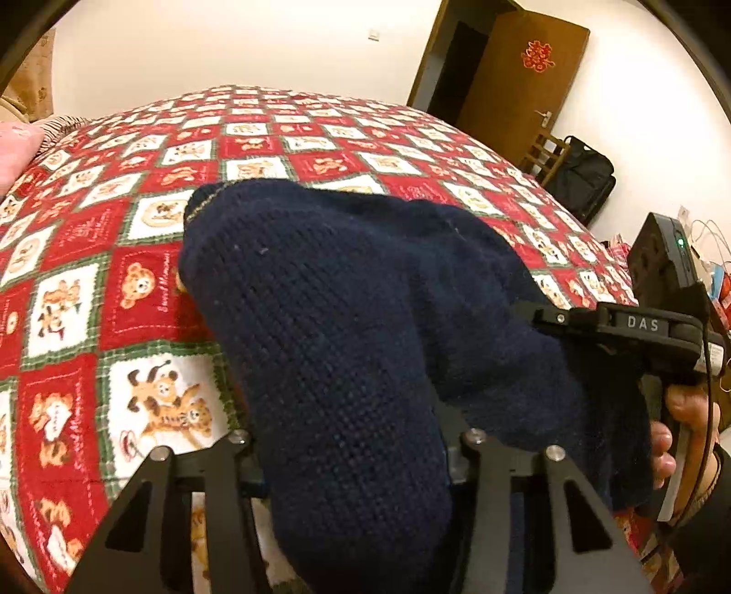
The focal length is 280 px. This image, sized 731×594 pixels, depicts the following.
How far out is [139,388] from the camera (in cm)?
11.6

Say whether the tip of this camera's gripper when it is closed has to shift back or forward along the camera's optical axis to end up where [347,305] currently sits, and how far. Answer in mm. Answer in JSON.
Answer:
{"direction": "back", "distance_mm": 53}

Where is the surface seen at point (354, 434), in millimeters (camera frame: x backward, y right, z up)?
(-61, -1, -29)

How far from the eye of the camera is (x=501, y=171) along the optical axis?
0.582 metres

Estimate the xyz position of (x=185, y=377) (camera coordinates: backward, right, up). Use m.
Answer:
(-0.132, -0.097, -0.037)

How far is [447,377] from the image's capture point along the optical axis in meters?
0.125

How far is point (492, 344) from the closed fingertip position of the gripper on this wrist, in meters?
0.075

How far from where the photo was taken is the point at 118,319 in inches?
5.24

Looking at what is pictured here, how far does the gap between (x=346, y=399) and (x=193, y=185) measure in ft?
0.967

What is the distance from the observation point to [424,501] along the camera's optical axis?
56 mm

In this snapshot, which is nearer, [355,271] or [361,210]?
[355,271]

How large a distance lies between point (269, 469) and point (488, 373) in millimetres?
116

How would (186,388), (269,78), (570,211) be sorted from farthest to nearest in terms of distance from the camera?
(570,211), (269,78), (186,388)

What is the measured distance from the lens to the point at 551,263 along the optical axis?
0.322 m

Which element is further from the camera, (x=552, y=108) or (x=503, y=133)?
(x=503, y=133)

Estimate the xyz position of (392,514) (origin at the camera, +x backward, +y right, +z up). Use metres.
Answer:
(-0.052, 0.008, -0.047)

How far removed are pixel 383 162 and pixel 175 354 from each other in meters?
0.368

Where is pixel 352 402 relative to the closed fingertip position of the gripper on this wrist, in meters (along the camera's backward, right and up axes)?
(0.066, -0.001, 0.013)

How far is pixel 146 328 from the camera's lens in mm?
139

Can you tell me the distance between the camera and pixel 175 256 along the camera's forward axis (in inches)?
7.07

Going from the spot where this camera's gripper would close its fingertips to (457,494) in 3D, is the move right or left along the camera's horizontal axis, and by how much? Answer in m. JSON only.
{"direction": "right", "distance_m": 0.027}

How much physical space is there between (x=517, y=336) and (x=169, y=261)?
0.245 metres

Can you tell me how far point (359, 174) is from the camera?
0.320 metres

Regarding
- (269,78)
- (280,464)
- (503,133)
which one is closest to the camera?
(280,464)

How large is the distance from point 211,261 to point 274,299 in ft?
0.098

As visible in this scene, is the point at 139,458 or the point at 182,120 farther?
the point at 182,120

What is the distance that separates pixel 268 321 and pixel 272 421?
0.086ft
